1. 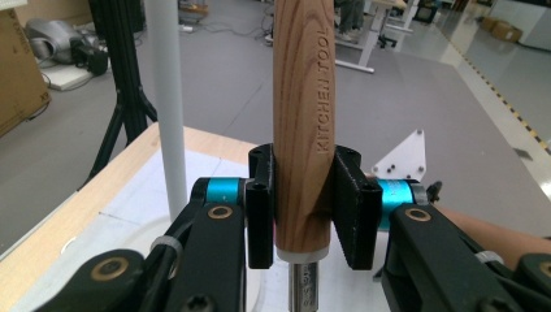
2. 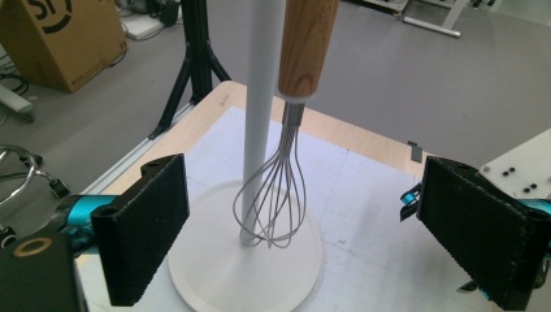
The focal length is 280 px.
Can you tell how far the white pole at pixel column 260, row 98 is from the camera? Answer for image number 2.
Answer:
19 centimetres
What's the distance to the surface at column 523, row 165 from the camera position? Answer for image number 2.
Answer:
28 centimetres
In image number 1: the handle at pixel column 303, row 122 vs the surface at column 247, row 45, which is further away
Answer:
The surface at column 247, row 45
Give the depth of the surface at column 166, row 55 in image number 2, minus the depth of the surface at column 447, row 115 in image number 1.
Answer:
-49 centimetres
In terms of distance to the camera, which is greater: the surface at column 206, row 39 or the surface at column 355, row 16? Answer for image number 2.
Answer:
The surface at column 355, row 16
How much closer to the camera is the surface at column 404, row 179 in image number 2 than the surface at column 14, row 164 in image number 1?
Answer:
77 centimetres
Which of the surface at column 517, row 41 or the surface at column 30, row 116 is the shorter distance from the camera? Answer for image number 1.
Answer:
The surface at column 30, row 116
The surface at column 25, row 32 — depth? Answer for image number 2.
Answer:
125 centimetres
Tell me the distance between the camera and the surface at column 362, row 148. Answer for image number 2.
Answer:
56 centimetres
